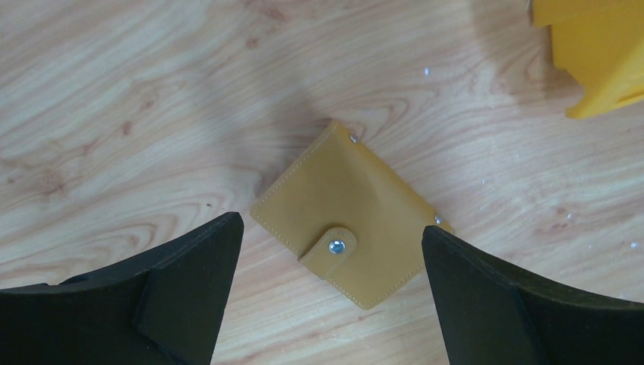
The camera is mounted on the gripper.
Still short of the yellow bin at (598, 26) after the jaws advance 3.6 cm straight ahead? True or false?
True.
how far in front of the tool tip is the silver snap at (336, 245), along the approach
Tell me briefly.
Still 1.7 cm.
how far in front of the tool tip is the card holder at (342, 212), along the approach
Tell me briefly.
About 3.2 cm.
Identify whether the yellow bin is left or right of the gripper in the image. Tell me briefly.
Going by the photo, right.
